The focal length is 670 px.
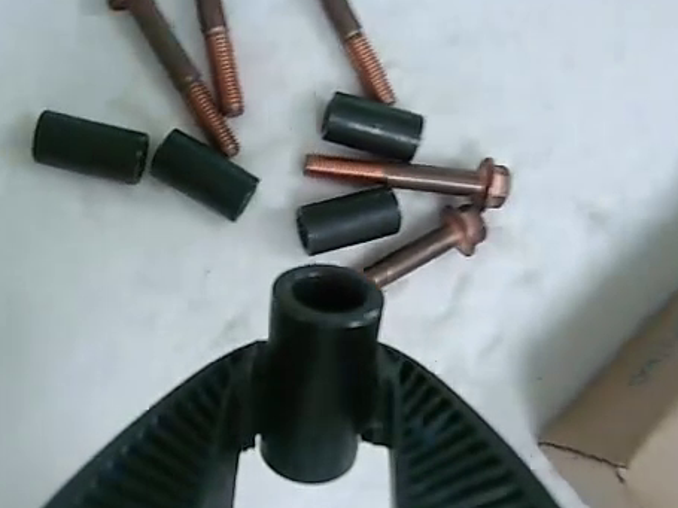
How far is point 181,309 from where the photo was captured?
221 millimetres

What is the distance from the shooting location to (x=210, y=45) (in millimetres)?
227

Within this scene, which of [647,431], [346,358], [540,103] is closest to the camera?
[346,358]

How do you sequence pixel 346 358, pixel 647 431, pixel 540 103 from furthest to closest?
pixel 540 103
pixel 647 431
pixel 346 358

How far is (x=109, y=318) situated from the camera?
216mm

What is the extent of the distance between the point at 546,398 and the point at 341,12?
155mm

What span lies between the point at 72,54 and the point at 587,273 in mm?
198

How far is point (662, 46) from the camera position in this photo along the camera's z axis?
0.267 meters

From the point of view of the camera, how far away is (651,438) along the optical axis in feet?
0.633

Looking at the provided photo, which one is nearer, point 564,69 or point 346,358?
point 346,358

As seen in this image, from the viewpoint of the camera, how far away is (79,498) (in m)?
0.089

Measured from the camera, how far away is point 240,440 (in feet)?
0.382

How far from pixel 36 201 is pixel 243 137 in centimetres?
7.0

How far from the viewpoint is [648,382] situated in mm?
215

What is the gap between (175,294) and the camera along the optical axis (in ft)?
0.726

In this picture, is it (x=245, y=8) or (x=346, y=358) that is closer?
(x=346, y=358)

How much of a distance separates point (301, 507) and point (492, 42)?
0.180 meters

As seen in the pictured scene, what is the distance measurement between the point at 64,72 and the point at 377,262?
12.2 centimetres

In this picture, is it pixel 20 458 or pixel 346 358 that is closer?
pixel 346 358

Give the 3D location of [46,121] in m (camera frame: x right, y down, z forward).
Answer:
(-0.089, -0.041, 0.207)

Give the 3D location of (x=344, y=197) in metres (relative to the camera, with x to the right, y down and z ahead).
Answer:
(0.002, -0.019, 0.226)

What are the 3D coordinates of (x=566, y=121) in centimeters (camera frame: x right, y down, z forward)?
(8.6, -5.0, 25.6)

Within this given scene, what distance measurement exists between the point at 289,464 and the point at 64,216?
133mm
